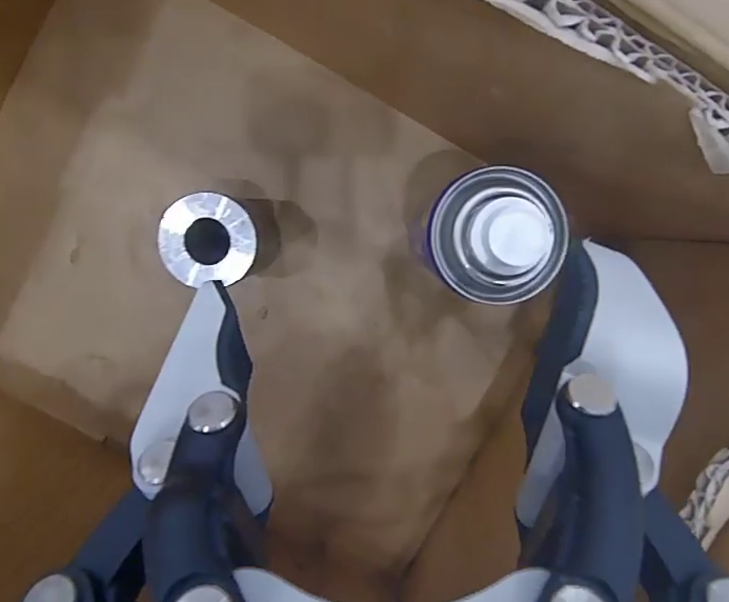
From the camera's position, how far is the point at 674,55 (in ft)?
0.30

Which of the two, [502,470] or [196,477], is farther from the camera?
[502,470]

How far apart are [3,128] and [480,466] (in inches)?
11.07

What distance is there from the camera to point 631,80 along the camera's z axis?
97 millimetres

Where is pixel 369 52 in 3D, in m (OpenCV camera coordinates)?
(0.000, -0.087, 0.175)

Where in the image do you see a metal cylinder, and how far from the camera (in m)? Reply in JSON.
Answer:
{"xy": [207, 239], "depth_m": 0.209}

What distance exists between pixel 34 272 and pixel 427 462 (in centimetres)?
21.5

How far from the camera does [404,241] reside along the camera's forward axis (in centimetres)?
24.9

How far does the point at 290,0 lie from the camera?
167 mm

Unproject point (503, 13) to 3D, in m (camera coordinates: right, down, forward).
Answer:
(0.028, -0.059, 0.099)

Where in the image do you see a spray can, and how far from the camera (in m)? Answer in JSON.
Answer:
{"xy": [500, 231], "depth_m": 0.140}

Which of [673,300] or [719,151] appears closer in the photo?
[719,151]

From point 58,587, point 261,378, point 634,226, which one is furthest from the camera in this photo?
point 261,378

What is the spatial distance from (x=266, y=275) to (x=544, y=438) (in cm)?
18.9

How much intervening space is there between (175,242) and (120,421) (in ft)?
0.38

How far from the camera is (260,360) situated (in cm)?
26.1

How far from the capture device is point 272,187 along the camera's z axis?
24.6 cm

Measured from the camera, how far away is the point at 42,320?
10.28 inches

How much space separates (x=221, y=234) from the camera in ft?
0.69
